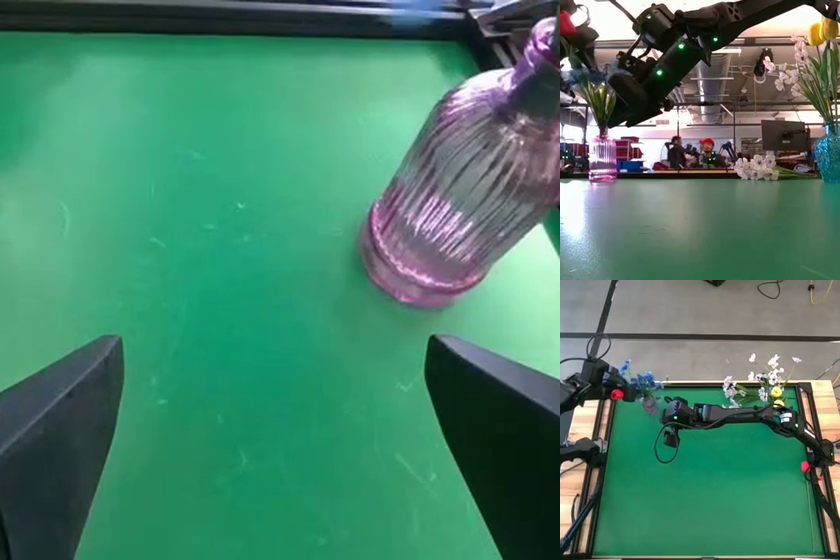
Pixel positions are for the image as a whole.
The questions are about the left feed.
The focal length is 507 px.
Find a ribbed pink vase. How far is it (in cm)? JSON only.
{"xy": [476, 185], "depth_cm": 18.7}
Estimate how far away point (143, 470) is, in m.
0.20
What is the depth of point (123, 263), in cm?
23.5
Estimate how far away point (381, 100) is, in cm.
32.1
